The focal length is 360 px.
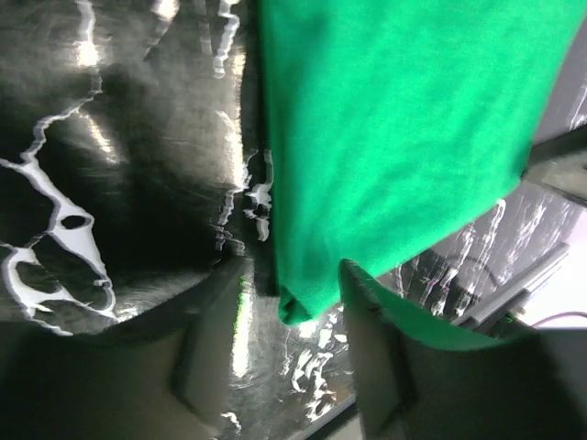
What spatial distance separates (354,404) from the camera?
31.7cm

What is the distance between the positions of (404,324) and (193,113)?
0.087 metres

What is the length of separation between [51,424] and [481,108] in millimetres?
220

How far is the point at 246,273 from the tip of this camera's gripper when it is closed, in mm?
21

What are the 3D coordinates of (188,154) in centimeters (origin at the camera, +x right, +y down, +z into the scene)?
(-3.5, -2.3, 11.7)

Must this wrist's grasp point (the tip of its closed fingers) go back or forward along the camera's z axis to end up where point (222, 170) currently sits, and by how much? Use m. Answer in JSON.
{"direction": "back", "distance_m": 0.022}

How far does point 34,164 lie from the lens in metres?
0.091

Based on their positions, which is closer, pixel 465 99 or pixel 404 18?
pixel 404 18

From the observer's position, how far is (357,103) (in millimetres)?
140

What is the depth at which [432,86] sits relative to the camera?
164 millimetres

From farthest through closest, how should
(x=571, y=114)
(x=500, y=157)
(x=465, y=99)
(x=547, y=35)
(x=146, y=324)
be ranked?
(x=571, y=114)
(x=500, y=157)
(x=547, y=35)
(x=465, y=99)
(x=146, y=324)

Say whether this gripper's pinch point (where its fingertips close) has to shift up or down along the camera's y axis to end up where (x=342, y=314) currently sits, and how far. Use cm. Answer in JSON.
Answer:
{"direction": "down", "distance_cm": 3.9}

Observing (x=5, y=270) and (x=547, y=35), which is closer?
(x=5, y=270)

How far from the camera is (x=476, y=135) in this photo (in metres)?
0.202

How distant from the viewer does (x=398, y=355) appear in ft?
0.229

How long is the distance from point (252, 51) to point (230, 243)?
0.071m

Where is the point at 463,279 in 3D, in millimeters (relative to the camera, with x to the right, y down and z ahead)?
(167, 55, 351)

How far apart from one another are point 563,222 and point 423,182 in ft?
1.617

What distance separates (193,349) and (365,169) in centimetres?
10.8

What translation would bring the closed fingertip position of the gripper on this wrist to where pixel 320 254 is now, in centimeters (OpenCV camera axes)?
(1.3, -0.5, 1.1)

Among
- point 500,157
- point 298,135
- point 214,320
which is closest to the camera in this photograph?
point 214,320

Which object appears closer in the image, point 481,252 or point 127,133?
point 127,133

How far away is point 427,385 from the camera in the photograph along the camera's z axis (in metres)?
0.055

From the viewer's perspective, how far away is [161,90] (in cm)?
10.3

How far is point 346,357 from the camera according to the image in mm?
257

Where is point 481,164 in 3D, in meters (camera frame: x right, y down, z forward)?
(0.117, -0.037, 0.222)

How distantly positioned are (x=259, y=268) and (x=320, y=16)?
10.1 cm
